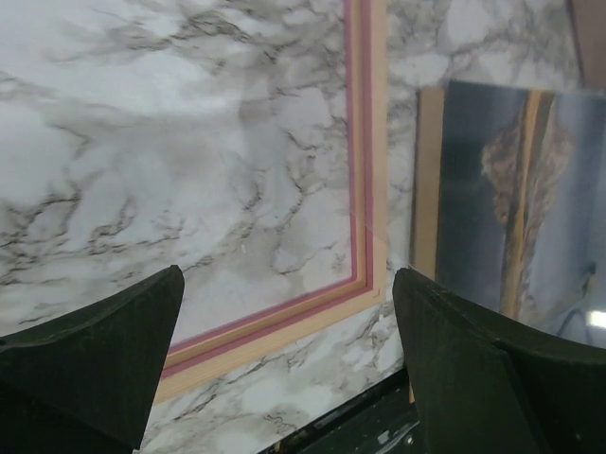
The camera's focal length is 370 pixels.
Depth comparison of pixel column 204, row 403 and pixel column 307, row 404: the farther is pixel column 307, row 404.
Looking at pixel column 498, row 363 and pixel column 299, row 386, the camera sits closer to pixel column 498, row 363.
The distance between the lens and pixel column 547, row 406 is 2.2 inches.
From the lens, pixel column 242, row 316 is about 10.2 inches away.
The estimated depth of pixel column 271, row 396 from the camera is 11.4 inches.
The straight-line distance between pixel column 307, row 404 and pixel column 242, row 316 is 4.5 inches.
